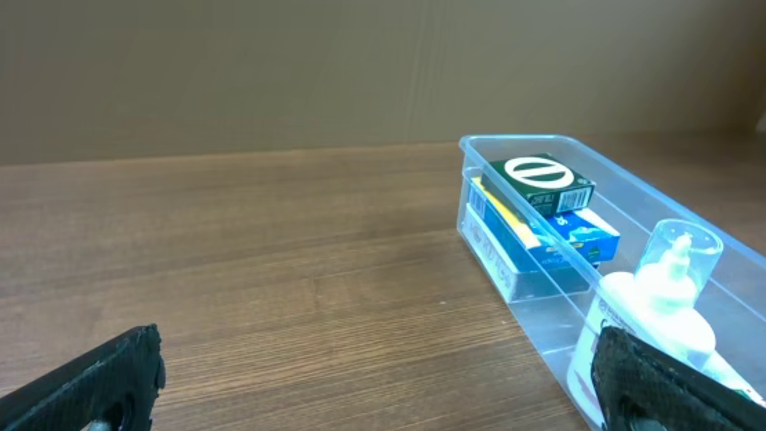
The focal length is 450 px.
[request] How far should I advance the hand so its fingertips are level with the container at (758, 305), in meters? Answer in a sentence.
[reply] Depth-wise, along the approach, the container at (758, 305) lies in front of the fingers by 0.15 m.
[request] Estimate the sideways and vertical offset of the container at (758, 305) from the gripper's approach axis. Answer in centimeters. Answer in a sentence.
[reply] It's 24 cm right and 12 cm down in the gripper's frame.
